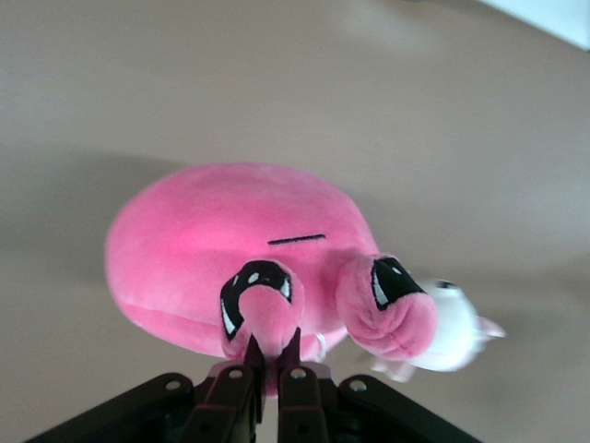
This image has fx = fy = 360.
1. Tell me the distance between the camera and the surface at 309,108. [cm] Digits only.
47.0
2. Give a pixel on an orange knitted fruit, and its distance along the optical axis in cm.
Can't see any orange knitted fruit.
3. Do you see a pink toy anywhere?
Yes.
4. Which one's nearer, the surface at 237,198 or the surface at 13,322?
surface at 237,198
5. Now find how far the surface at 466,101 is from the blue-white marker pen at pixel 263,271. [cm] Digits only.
Not in this picture.
